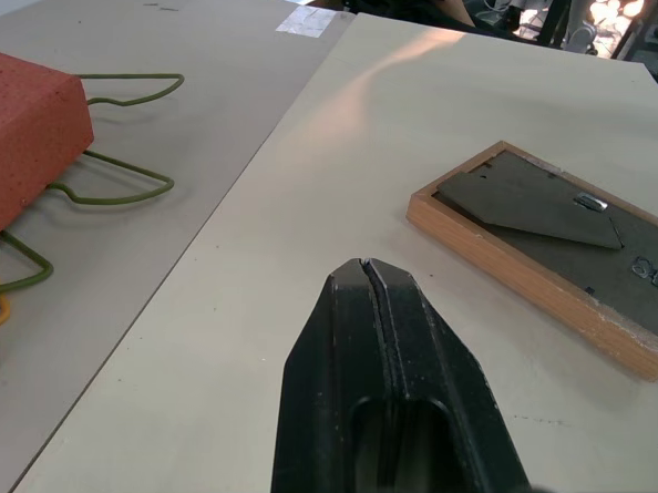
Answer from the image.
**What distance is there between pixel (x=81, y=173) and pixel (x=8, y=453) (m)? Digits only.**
0.193

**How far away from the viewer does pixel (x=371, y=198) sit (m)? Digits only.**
0.313

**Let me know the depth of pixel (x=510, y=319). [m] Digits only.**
0.245

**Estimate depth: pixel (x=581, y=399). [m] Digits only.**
0.212

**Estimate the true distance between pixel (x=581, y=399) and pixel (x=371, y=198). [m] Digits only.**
0.176

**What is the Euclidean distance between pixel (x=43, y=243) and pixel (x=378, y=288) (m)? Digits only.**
0.257

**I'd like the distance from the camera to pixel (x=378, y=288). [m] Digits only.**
0.078

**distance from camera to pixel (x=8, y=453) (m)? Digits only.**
0.176

